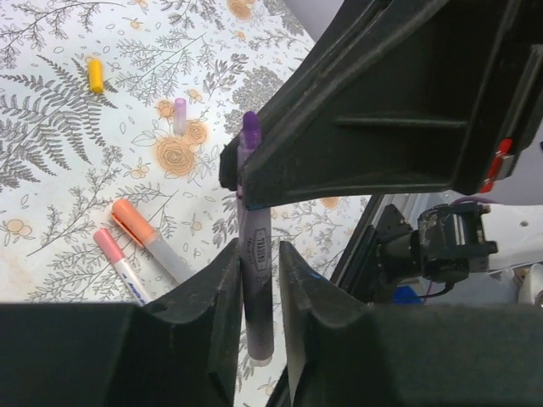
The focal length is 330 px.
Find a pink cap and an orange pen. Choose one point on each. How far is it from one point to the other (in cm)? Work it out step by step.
Pink cap: pixel (104, 239), depth ≈ 27.6 cm
Orange pen: pixel (127, 216), depth ≈ 28.2 cm
Offset in the image plane ≈ 2.5 cm
Depth offset = 28.2 − 27.6 = 0.6 cm
Total distance = √(offset in the image plane² + depth offset²) = √(2.5² + 0.6²) = 2.6 cm
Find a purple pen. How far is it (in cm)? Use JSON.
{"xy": [255, 222], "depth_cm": 10.8}
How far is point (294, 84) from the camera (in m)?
0.104
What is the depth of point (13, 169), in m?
0.261
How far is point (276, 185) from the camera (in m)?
0.100
